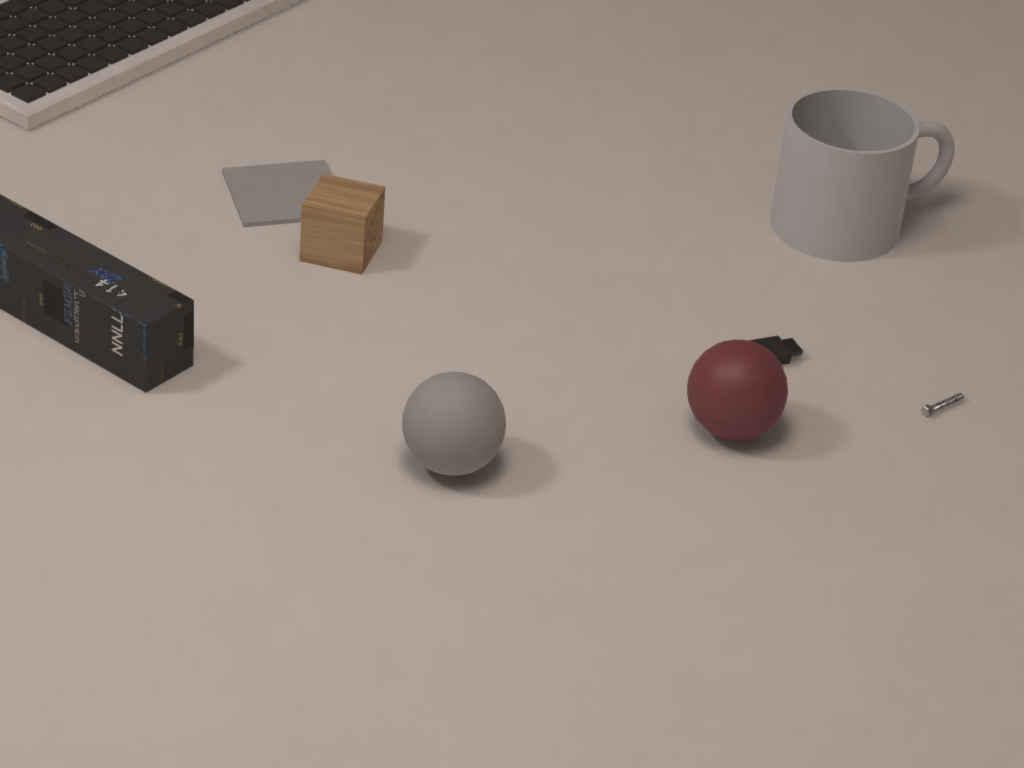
<question>quick q: pixel (864,194) farther from cam than pixel (458,416)? Yes or no?</question>
<answer>yes</answer>
<question>Quick one: depth of the tile at (272,190)? Reply in plain English.</question>
<answer>The distance between the camera and the tile at (272,190) comes out to 165 centimetres.</answer>
<question>Measure the straight-line distance from the cube at (342,223) to the tile at (272,190). Reply in plain English.</question>
<answer>A straight line from the cube at (342,223) to the tile at (272,190) would be 10 centimetres long.</answer>
<question>What's the depth to the cube at (342,223)? Reply in plain English.</question>
<answer>The image puts the cube at (342,223) at a depth of 157 centimetres.</answer>
